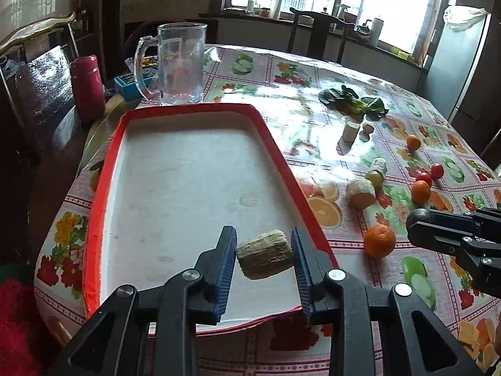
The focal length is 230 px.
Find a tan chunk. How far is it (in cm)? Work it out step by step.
Position in the image: (265, 254)
Edge pixels: (239, 265), (290, 245)
Apparent span = √((290 - 239)² + (265 - 245)²) = 55 px
Actual span ≈ 2.8 cm
Distance from the camera = focal length × actual span / apparent span = 230 × 2.8 / 55 = 11.7 cm
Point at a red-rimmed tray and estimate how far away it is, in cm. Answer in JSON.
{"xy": [106, 170], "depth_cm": 20.9}
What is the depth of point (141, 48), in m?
0.256
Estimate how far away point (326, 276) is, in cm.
7.6
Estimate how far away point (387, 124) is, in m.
0.463
